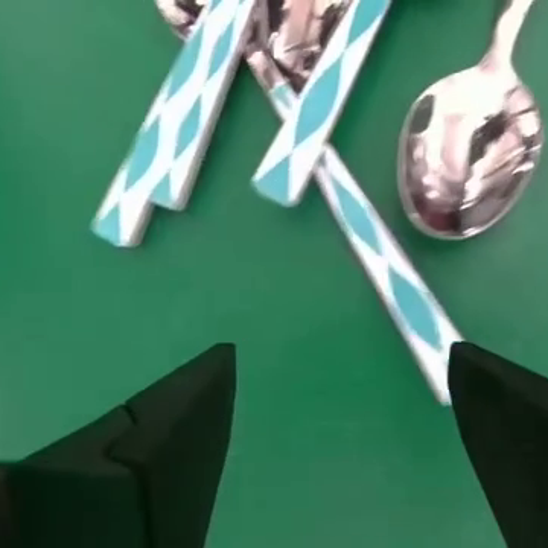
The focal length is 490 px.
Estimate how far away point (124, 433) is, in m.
0.065
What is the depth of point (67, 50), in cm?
20.0
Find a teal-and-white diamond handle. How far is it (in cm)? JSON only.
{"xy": [282, 175], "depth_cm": 15.8}
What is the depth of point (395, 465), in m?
0.164
